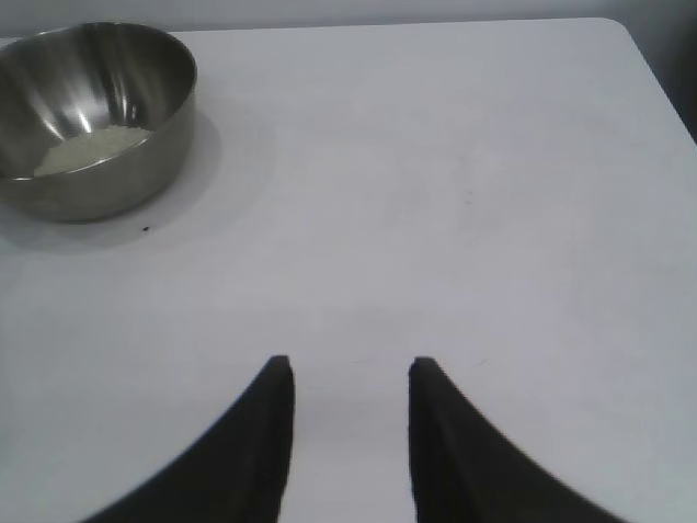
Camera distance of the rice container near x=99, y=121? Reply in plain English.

532 mm from the camera.

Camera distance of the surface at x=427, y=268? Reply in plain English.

418 mm from the camera.

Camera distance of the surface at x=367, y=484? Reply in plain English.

322 mm from the camera.

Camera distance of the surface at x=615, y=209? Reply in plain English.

442 mm from the camera.

